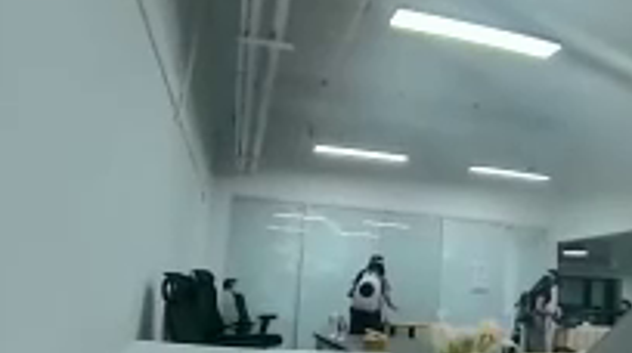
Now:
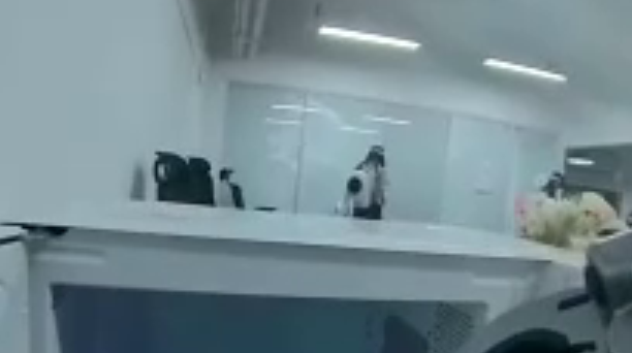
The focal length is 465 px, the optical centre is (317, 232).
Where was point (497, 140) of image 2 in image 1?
[489, 239]
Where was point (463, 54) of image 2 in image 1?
[449, 162]
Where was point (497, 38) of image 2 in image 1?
[480, 146]
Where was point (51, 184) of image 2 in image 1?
[78, 312]
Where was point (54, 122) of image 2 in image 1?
[81, 261]
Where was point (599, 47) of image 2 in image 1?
[577, 146]
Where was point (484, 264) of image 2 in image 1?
out of view
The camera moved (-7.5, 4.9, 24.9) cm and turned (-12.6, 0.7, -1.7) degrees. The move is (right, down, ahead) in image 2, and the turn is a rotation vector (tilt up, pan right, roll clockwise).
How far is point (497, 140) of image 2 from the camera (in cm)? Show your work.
Same point in image 1: (489, 239)
Lens distortion: too large to triangulate
Depth by eye: about 510.0 cm
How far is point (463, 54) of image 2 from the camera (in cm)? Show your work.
Same point in image 1: (449, 162)
Lens distortion: too large to triangulate
Depth by eye: about 515.4 cm
